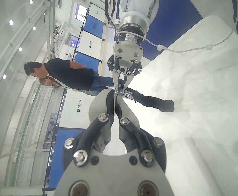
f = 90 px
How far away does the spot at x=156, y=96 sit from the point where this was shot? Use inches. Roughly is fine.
17 inches

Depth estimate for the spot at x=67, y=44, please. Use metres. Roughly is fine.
6.03 metres

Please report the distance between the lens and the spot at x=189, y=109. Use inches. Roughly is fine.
12 inches

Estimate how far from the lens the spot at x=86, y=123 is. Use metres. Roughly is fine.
2.90 metres

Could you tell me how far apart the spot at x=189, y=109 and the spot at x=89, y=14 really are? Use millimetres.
6303 millimetres

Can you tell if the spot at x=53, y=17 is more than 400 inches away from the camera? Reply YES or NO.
NO

